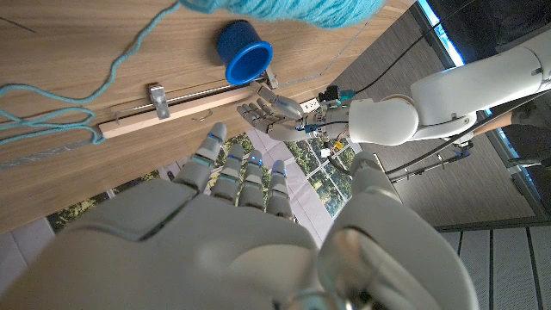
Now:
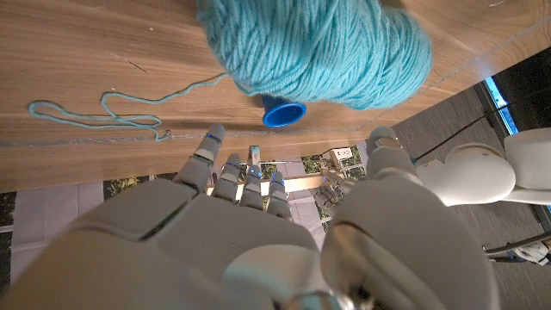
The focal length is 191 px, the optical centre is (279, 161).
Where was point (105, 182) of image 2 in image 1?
[49, 216]
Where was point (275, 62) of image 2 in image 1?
out of view
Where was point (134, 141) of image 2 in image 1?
[67, 151]
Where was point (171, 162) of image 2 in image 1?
[128, 166]
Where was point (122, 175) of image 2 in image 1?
[70, 201]
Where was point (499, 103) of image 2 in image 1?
[433, 21]
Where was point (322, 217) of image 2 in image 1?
[306, 173]
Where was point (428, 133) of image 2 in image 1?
[378, 66]
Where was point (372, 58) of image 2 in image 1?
out of view
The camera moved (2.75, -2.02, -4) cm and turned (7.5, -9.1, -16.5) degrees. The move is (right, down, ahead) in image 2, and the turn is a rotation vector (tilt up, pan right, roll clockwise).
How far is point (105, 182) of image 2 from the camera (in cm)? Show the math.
Match in image 1: (49, 216)
Lens distortion: small
Without the rotation = (49, 216) rotated by (-7.5, 9.1, 16.5) degrees = (100, 177)
Parallax in x = 100 - 105 = -5 px, too small to triangulate
Depth by eye ≈ 54.1 cm
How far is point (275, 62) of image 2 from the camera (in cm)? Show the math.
Match in image 1: out of view, so can't triangulate
Depth by eye ≈ 14.3 cm
